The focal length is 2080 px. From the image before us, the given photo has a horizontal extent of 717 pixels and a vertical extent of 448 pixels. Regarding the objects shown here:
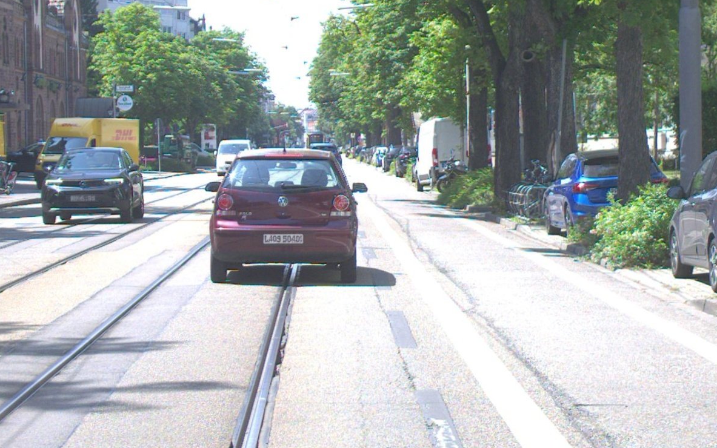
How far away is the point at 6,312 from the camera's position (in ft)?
62.3

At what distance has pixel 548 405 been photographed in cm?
1230

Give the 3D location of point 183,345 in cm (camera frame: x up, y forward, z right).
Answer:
(-91, 1569, -132)

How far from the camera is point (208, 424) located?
447 inches

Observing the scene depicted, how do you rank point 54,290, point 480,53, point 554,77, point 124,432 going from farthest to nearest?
1. point 480,53
2. point 554,77
3. point 54,290
4. point 124,432

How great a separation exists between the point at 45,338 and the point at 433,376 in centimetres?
407

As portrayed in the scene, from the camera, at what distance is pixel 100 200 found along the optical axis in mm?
41770

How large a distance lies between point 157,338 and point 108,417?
4.65 meters

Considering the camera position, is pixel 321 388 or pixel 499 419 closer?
pixel 499 419

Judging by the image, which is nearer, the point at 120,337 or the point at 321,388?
the point at 321,388

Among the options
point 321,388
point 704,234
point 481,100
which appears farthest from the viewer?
point 481,100

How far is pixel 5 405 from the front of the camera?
12.4 metres

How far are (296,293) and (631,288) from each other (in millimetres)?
3783

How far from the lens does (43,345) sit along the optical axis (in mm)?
15780

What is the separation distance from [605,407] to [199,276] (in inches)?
472

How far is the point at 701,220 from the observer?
69.4 ft

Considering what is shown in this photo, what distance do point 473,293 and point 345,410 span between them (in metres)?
8.93

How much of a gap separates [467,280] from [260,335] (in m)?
7.15

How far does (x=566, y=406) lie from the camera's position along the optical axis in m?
12.3

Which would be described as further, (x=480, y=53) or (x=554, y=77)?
(x=480, y=53)

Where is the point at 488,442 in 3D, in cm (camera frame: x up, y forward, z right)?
(-112, 1076, 67)

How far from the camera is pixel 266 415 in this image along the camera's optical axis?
11964 millimetres

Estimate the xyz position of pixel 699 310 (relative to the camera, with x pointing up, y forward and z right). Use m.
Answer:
(-0.80, 19.43, 3.19)
